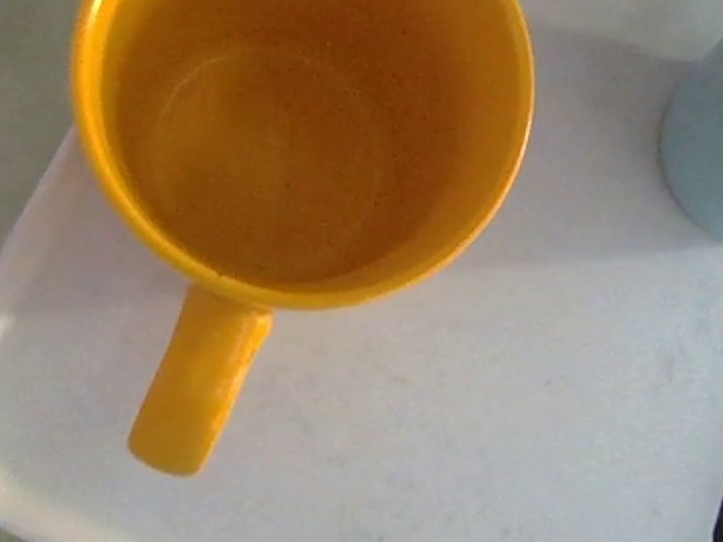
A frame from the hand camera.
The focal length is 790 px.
From the camera's point of view, how much farther is the point at <610, 64> than the point at <136, 443>?
4.1 inches.

Find the depth of the point at <455, 377>.
9.3 inches.

distance from camera to the point at <72, 208>?
8.4 inches.

Does the point at <437, 539> sit beyond the 4 inches mark from the camera? Reply YES or NO.
YES.

The point at <550, 166>: more than 4.7 inches from the lens or not? Reply YES or NO.
YES.

Find the distance between the point at <212, 297> and the camera.
5.6 inches.

